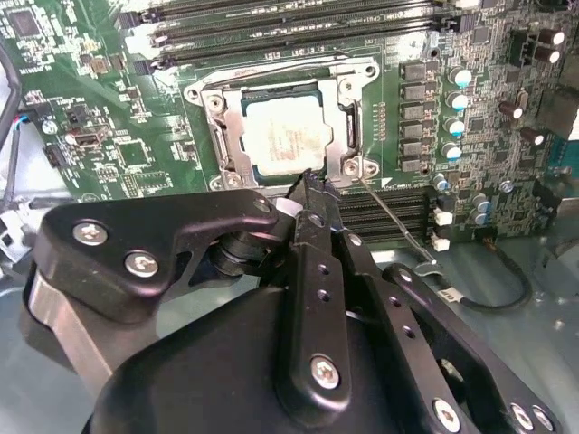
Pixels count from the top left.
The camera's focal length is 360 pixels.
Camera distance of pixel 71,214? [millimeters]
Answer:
71 millimeters
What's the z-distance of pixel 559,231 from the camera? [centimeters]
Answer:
21.1 centimeters
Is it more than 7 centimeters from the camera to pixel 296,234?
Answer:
Yes
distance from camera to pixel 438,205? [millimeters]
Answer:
211 millimeters
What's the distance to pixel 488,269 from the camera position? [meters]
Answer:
0.219 meters
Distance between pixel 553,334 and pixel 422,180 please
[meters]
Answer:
0.104 meters
